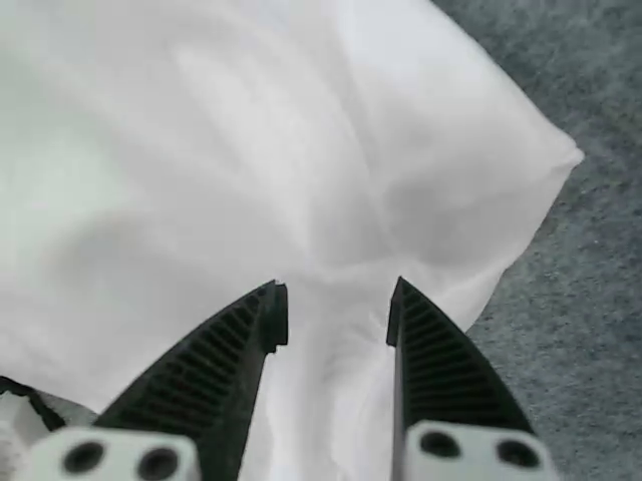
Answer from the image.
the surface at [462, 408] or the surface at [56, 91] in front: the surface at [462, 408]
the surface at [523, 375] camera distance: 19.6 cm
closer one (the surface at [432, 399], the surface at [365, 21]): the surface at [432, 399]
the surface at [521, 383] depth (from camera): 20.0 cm
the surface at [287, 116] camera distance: 12.7 cm
